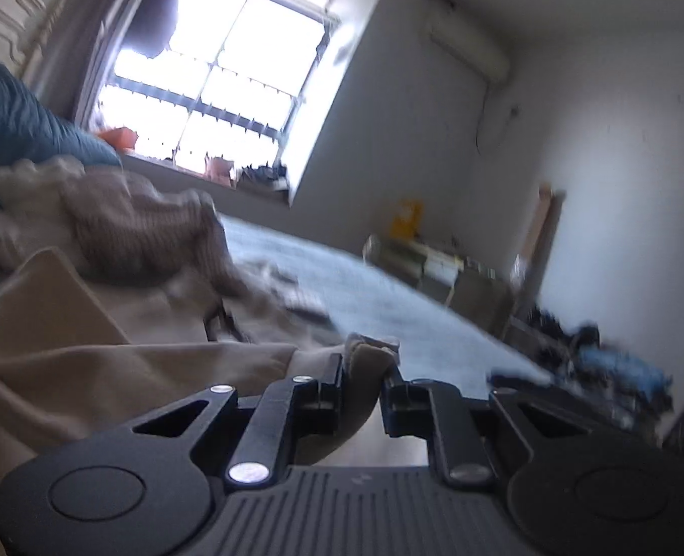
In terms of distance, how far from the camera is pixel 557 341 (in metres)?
1.625

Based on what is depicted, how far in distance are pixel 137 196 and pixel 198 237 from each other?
5.71 inches

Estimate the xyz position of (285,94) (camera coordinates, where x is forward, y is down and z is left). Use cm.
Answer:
(276.8, -147.9, 47.3)

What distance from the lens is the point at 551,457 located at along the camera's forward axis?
2.35 inches

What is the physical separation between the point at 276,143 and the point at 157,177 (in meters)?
1.134

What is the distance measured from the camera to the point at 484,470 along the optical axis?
6.0 cm

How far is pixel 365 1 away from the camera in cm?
220.2

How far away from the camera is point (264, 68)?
2.596m

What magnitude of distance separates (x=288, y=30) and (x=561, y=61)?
6.889ft

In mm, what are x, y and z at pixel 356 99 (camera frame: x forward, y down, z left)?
(2298, -1185, -87)

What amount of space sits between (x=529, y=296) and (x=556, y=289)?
178mm

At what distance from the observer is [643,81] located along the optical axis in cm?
149.3

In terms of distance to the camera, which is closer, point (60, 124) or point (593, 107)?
point (60, 124)

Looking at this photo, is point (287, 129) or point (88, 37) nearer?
point (88, 37)

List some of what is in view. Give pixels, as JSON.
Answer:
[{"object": "bed", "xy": [367, 294]}, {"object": "beige garment", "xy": [106, 365]}, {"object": "blue quilted cover", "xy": [0, 108]}]

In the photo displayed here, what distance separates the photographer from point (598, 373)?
2.131 feet

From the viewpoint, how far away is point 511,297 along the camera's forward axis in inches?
79.65

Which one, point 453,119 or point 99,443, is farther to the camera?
point 453,119
